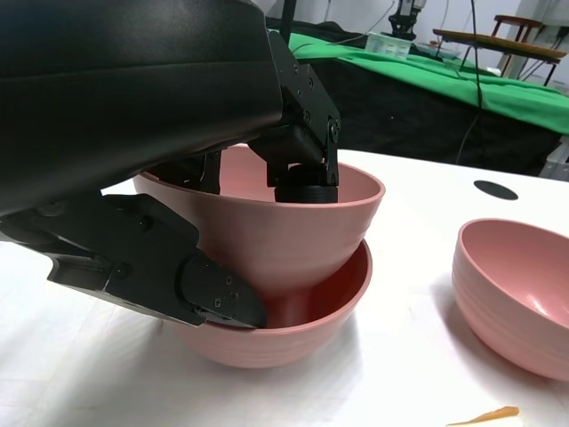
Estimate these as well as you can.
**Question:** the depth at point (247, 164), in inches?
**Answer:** Roughly 8.8 in.

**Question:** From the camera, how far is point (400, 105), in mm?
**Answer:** Maybe 801 mm.

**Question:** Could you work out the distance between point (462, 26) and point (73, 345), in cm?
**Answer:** That's roughly 214.2 cm.

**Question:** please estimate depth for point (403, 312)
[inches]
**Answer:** It's roughly 9.6 in from the lens.

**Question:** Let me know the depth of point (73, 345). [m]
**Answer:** I'd say 0.180 m.

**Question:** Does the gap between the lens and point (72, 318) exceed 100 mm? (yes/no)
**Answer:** Yes

